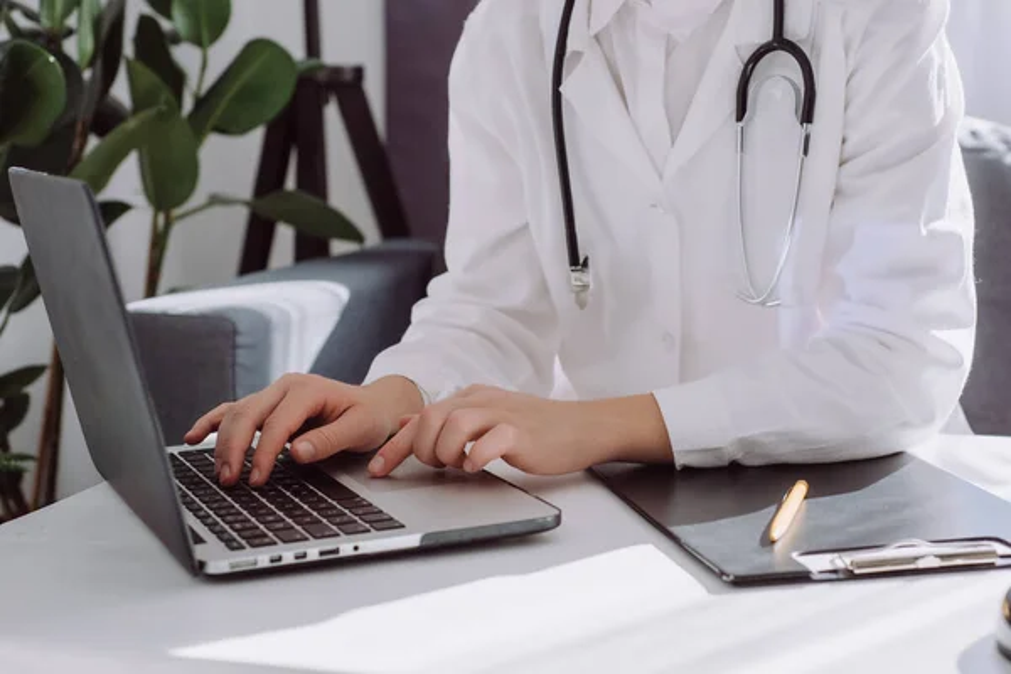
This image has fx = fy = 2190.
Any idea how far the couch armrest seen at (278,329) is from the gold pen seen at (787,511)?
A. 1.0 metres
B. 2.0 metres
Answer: A.
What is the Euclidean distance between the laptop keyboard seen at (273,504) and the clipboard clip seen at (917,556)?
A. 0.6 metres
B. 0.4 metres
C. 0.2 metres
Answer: B.
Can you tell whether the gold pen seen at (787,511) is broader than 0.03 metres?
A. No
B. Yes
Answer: A.
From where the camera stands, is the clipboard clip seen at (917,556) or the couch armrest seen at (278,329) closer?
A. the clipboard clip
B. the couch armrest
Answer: A.
